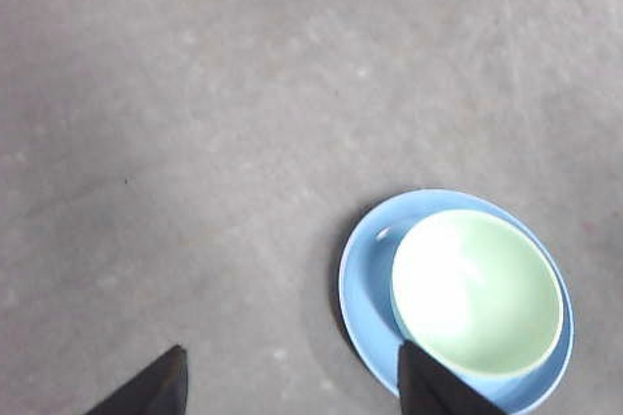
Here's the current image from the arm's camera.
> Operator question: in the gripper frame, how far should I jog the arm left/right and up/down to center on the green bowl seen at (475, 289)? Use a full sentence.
In the gripper's own frame, pointing the fingers straight at the green bowl seen at (475, 289) calls for a shift of 156 millimetres to the right and 172 millimetres down.
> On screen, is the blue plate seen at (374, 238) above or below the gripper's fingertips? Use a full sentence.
In the photo, the blue plate seen at (374, 238) is above the gripper's fingertips.
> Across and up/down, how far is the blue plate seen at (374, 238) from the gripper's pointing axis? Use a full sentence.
The sideways and vertical offset from the gripper's axis to the blue plate seen at (374, 238) is 68 millimetres to the right and 129 millimetres down.
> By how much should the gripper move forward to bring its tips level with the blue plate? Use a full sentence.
Depth-wise, along the approach, the blue plate lies in front of the fingers by 375 millimetres.
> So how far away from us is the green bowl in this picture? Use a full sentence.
The camera's distance to the green bowl comes out to 525 millimetres.
